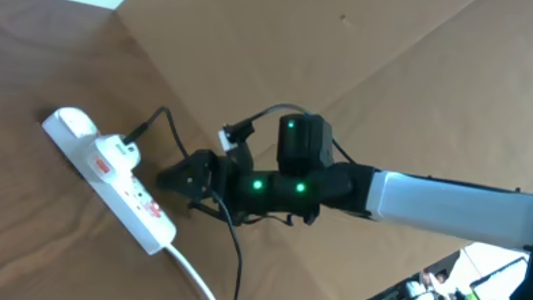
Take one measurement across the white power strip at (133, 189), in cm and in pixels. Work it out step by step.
True size ≈ 20.6 cm
Opposite edges: (64, 107), (173, 237)
Size in the image = √((173 − 64)² + (237 − 107)²) = 170 px
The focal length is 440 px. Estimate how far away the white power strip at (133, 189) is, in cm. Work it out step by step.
Depth = focal length × true size ÷ size in the image = 440 × 20.6 ÷ 170 = 53.3 cm
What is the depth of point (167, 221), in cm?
58.9
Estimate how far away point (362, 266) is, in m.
0.999
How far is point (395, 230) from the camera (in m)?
0.956
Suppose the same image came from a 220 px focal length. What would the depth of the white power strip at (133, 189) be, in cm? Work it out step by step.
Depth = focal length × true size ÷ size in the image = 220 × 20.6 ÷ 170 = 26.7 cm
